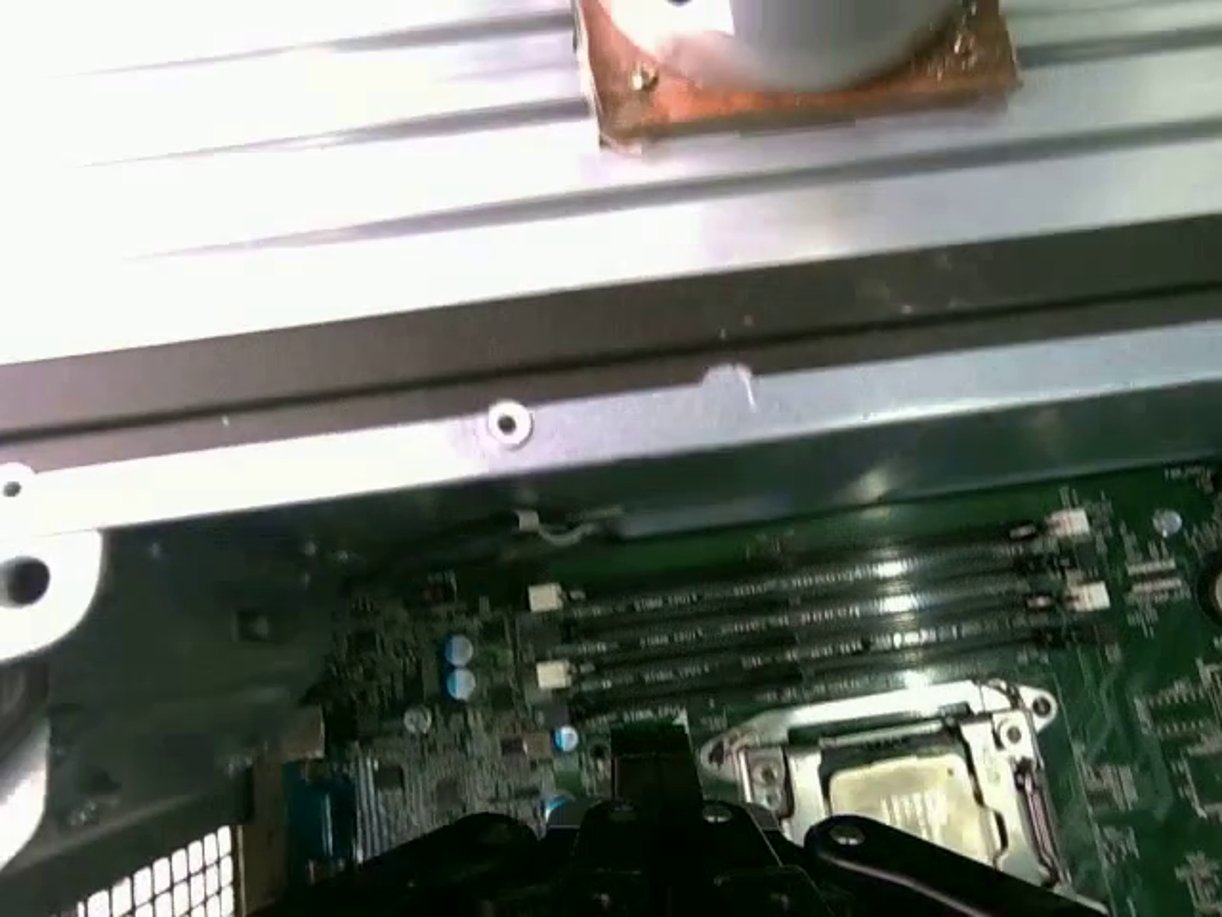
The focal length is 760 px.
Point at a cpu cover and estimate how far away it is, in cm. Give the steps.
Location: (877, 711)
Opposite edges: (730, 729), (1047, 789)
Span in pixels = √((1047 - 730)² + (789 - 729)²) = 323 px
Physical span ≈ 8.7 cm
Depth = focal length · physical span / span in pixels = 760 · 8.7 / 323 = 20.5 cm
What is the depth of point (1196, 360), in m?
0.079
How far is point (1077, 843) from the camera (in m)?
0.207
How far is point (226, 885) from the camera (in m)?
0.166
